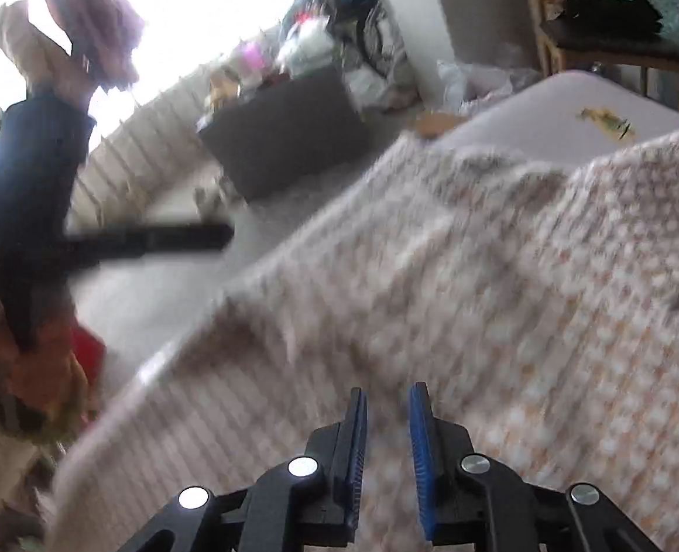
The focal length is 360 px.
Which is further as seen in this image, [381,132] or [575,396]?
[381,132]

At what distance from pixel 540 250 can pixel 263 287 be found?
0.160 metres

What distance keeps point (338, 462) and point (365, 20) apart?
69.89 inches

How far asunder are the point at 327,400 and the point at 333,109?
116.5 centimetres

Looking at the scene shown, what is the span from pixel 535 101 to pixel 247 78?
1188 mm

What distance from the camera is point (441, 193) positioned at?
209 millimetres

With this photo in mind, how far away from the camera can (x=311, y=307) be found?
19.4cm

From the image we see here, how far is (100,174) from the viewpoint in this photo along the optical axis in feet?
6.012

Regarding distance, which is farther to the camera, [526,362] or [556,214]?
[556,214]

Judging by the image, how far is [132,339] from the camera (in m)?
1.229

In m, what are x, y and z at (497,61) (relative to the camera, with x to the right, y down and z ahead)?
(0.563, -0.840, 1.104)

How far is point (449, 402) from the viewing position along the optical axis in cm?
13.5

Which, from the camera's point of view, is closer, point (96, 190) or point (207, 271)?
point (207, 271)

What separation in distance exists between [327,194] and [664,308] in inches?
45.06

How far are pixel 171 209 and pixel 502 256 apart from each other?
1951mm

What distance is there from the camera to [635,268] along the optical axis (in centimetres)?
13.1

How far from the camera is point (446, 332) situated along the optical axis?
155mm

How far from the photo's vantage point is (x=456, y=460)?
75 mm

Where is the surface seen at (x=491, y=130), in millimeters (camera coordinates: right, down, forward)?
(131, -134, 285)

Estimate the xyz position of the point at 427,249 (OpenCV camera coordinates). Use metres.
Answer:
(0.046, -0.015, 0.189)

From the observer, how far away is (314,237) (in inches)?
9.14

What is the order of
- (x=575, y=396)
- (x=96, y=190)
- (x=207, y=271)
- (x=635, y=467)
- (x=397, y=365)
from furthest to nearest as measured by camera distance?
(x=96, y=190) → (x=207, y=271) → (x=397, y=365) → (x=575, y=396) → (x=635, y=467)

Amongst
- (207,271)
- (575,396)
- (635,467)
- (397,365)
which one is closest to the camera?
(635,467)
